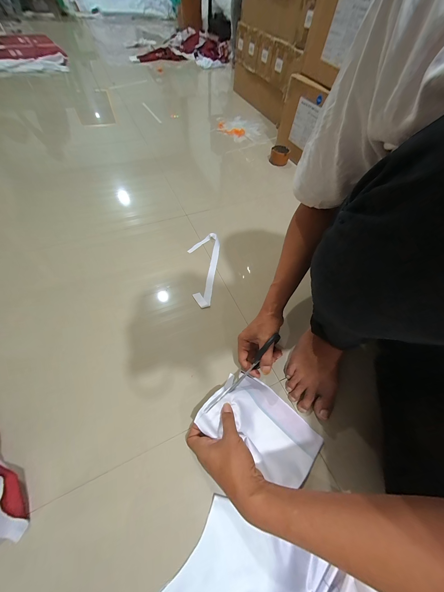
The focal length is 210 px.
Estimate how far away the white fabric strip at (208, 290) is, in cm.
60.4
